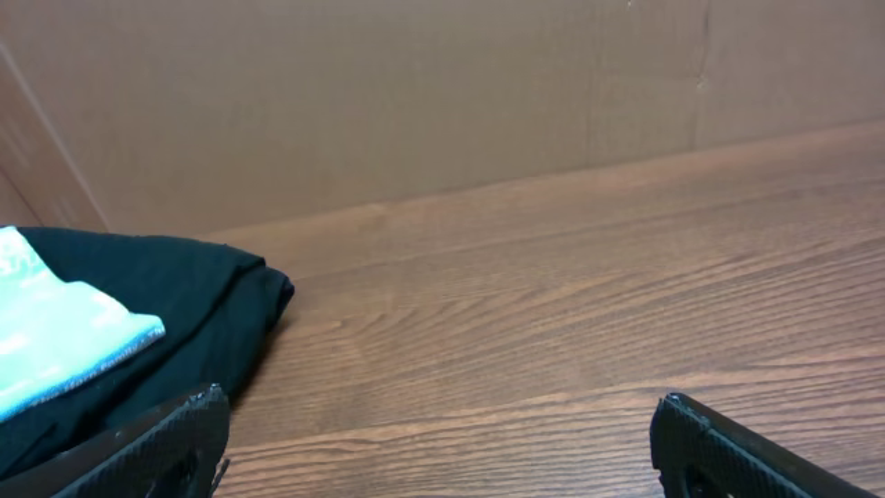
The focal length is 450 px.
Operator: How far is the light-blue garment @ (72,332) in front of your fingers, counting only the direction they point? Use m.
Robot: The light-blue garment @ (72,332) is 0.165 meters ahead.
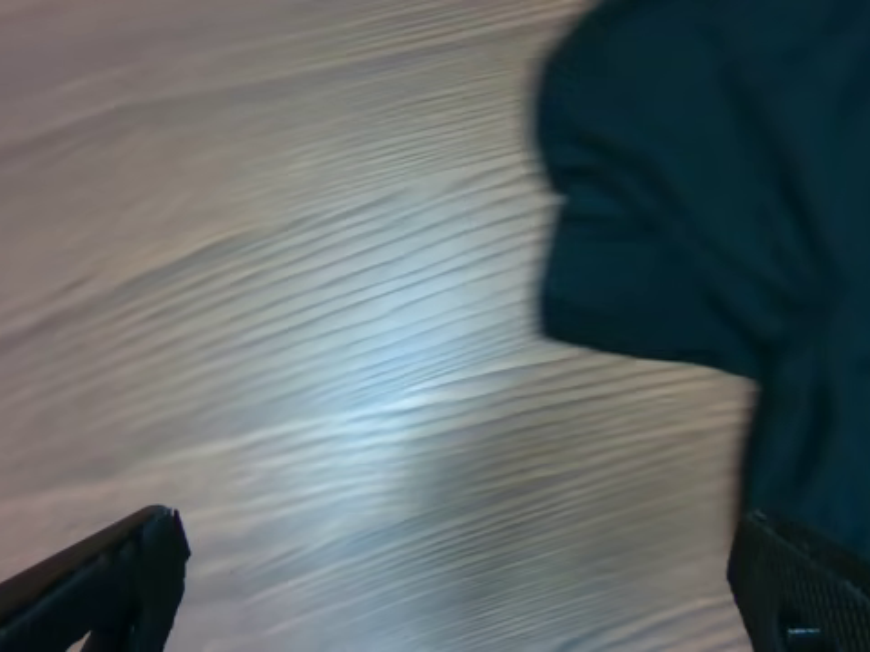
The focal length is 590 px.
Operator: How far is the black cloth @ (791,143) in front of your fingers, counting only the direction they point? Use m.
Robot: The black cloth @ (791,143) is 0.313 meters ahead.
